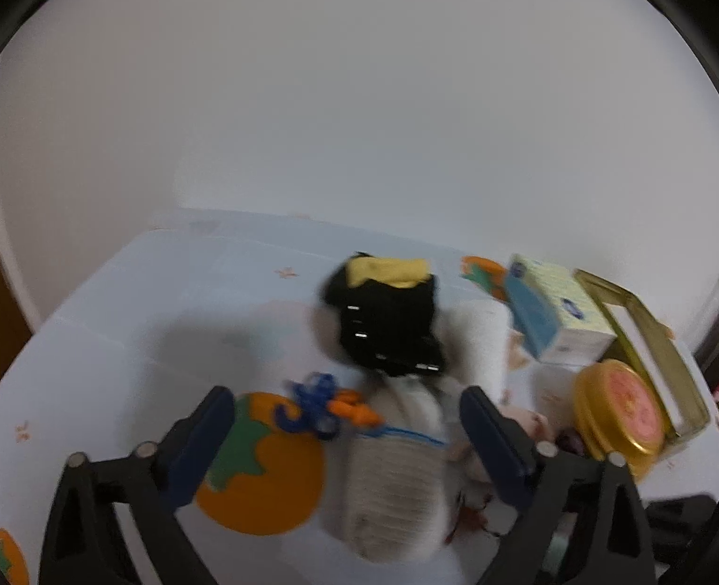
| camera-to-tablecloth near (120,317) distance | 19.5 centimetres |
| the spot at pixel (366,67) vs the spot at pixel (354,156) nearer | The spot at pixel (366,67) |
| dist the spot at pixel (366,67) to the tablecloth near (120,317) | 38.5 centimetres |
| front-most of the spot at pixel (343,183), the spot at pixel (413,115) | The spot at pixel (413,115) |
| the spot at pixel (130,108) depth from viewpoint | 31.4 centimetres |
